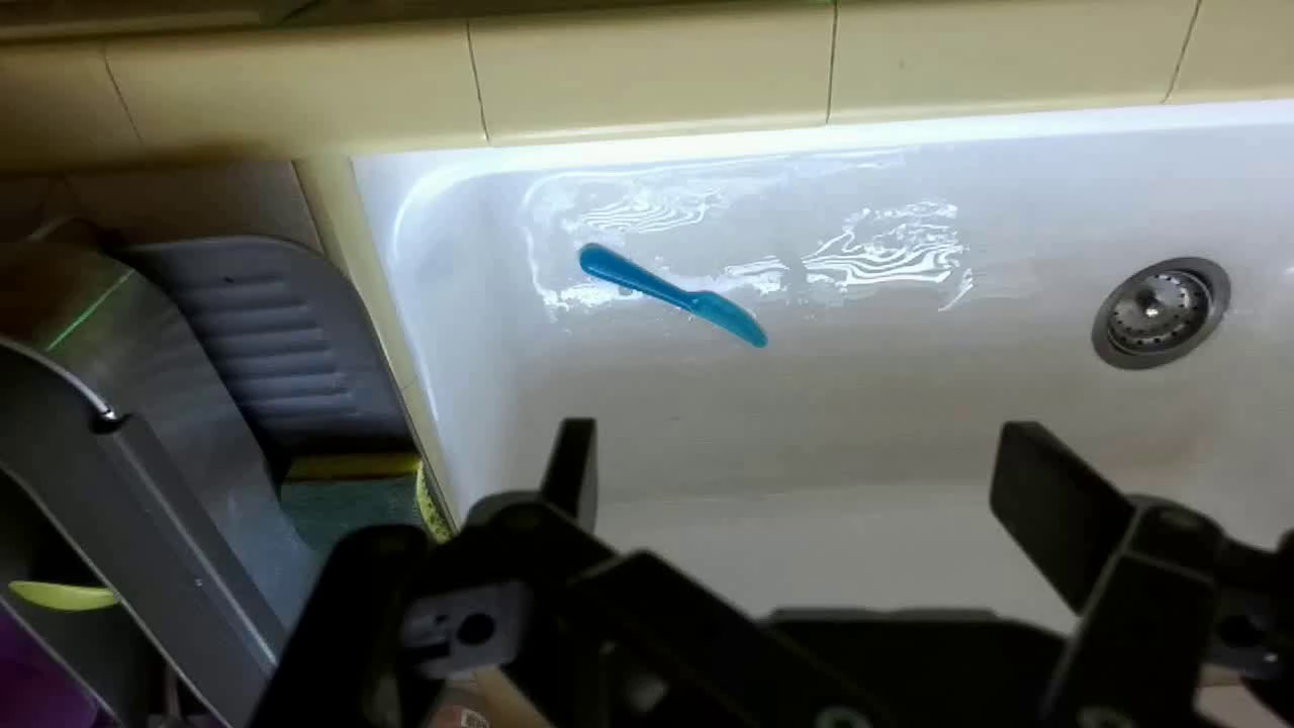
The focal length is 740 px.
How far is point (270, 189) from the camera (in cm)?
35.7
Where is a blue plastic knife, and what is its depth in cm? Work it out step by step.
Position in the image: (675, 294)
Edge pixels: (578, 252), (765, 332)
Size in pixels = √((765 - 578)² + (332 - 252)²) = 203 px
Real size ≈ 17.0 cm
Depth = focal length × real size / size in pixels = 740 × 17.0 / 203 = 62.0 cm
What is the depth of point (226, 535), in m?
0.341
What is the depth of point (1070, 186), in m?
0.554
